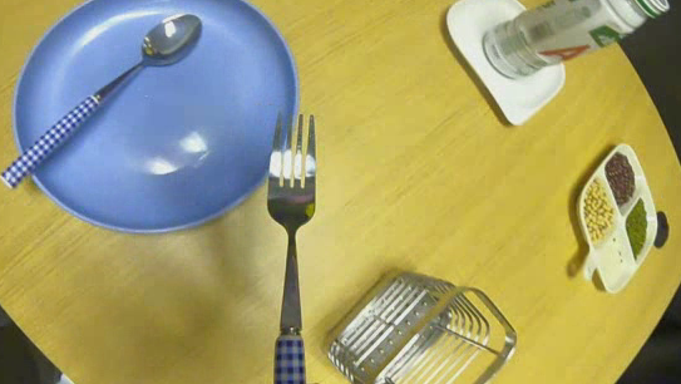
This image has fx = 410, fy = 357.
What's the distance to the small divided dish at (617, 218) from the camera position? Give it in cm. 39.7 cm, roughly.
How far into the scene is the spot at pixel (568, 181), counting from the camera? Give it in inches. 15.5 in from the camera.
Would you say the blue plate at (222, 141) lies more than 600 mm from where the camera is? no
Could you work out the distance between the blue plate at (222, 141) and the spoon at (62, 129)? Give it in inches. Roughly 4.5 in in a straight line.
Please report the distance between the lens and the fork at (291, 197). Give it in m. 0.175 m.
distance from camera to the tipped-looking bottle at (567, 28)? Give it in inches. I'd say 10.6 in.
